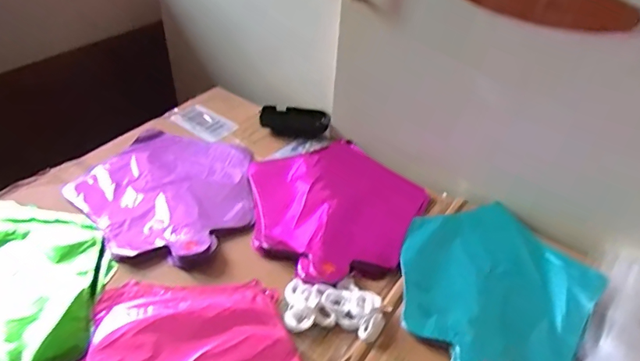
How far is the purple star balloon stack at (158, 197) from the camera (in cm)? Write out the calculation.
Edge pixels: (63, 196), (253, 196)
Physical size ~ 25.4 cm
Apparent size = 253 - 63 = 190 px
Focal length ~ 450 px
Distance from the camera = focal length * physical size / apparent size = 450 * 25.4 / 190 = 60.2 cm
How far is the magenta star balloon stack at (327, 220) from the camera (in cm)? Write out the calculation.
Edge pixels: (253, 197), (429, 197)
Physical size ~ 23.6 cm
Apparent size = 429 - 253 = 176 px
Distance from the camera = focal length * physical size / apparent size = 450 * 23.6 / 176 = 60.3 cm
